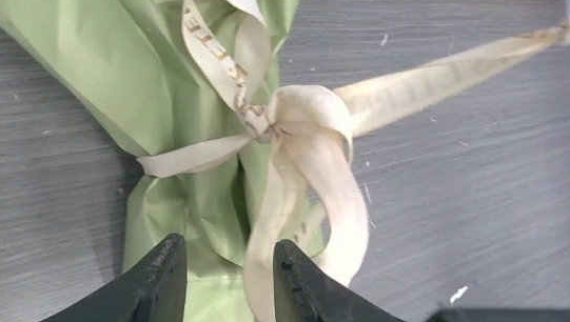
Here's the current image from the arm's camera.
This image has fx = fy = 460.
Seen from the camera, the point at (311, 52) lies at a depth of 36.9 cm.
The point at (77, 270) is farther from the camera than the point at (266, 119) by 4.7 cm.
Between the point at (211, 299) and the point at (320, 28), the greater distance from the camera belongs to the point at (320, 28).
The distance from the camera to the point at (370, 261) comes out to 38.4 cm.
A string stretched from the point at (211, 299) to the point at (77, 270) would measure 8.1 cm.
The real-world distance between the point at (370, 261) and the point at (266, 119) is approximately 22.2 cm.
